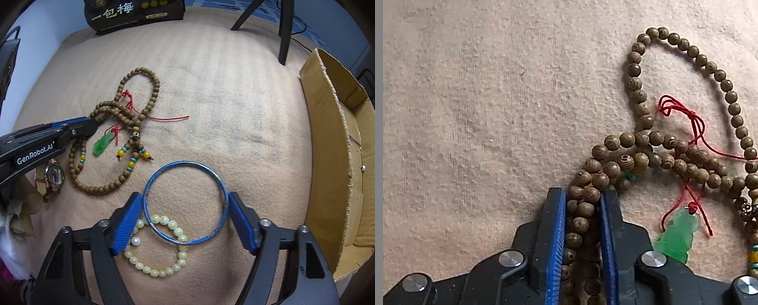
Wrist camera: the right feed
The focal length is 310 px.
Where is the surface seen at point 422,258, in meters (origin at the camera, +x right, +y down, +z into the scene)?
(-0.057, 0.043, 0.107)

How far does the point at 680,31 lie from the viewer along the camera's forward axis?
15.6 cm

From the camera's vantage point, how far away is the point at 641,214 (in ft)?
0.412

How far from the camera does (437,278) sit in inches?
4.19

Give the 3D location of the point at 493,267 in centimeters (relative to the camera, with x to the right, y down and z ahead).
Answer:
(-2.0, 3.1, 7.8)

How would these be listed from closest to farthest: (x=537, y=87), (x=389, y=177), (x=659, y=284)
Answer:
1. (x=659, y=284)
2. (x=389, y=177)
3. (x=537, y=87)

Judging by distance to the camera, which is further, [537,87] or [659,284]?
[537,87]

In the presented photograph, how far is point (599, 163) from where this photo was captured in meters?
0.125

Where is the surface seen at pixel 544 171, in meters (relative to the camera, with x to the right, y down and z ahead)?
(-0.010, 0.007, 0.124)

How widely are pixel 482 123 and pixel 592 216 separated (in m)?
0.058

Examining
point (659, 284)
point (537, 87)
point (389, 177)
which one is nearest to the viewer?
point (659, 284)

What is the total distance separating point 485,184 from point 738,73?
145mm

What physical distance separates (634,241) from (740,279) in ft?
0.118

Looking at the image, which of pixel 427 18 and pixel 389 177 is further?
pixel 427 18

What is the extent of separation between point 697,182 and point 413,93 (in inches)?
5.21

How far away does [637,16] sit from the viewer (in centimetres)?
15.3

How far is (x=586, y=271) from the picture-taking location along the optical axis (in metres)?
0.117

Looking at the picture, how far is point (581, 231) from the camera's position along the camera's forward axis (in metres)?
0.117

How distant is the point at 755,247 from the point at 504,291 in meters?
0.116

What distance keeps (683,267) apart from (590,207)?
0.158ft

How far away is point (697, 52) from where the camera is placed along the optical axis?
5.81 inches

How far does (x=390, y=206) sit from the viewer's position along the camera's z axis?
110 mm
